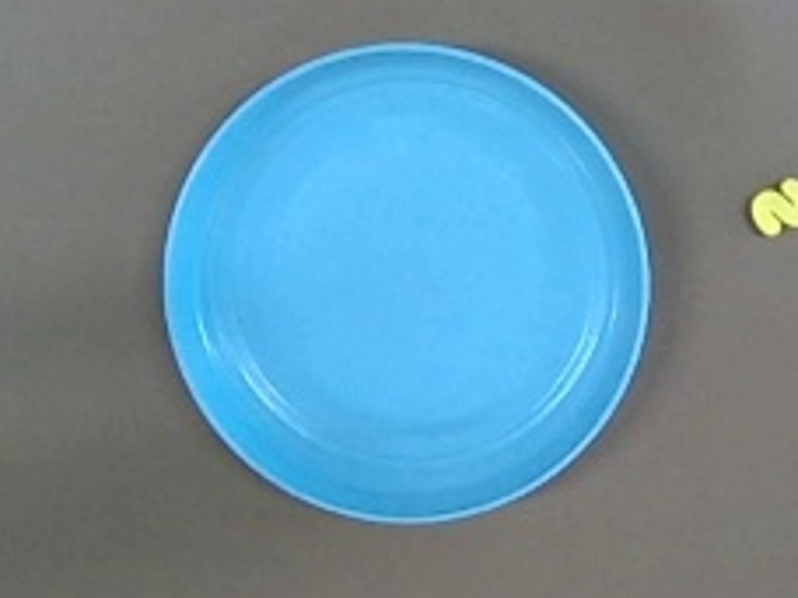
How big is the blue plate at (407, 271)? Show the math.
Physical size ≈ 19.8 cm
Edges: (166, 283), (649, 283)
Apparent size = 649 − 166 = 483 px
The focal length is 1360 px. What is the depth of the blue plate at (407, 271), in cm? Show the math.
Depth = focal length × physical size ÷ apparent size = 1360 × 19.8 ÷ 483 = 55.8 cm
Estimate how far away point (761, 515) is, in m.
0.581
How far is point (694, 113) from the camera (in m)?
0.572
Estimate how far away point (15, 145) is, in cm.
57.3
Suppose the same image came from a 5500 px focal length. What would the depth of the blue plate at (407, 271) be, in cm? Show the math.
Depth = focal length × physical size ÷ apparent size = 5500 × 19.8 ÷ 483 = 225.5 cm
